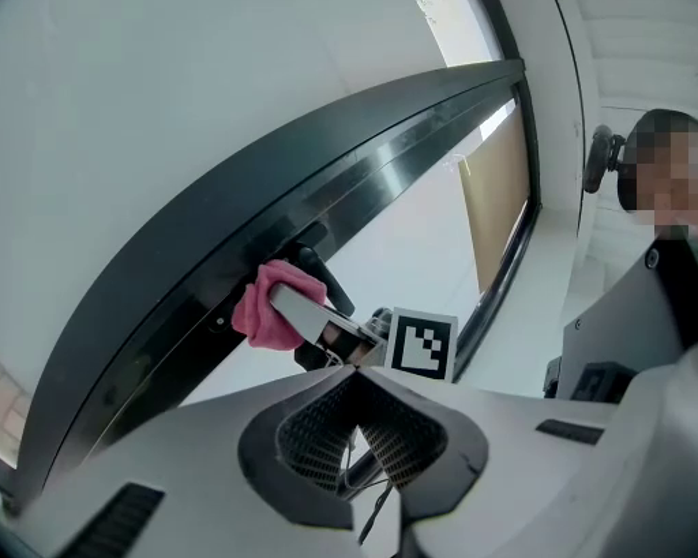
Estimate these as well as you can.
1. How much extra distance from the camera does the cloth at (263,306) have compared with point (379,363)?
Approx. 38 mm.
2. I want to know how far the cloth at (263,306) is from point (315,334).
Approx. 67 mm.
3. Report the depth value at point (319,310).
Approx. 208 mm.
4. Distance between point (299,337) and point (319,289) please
Approx. 60 mm.
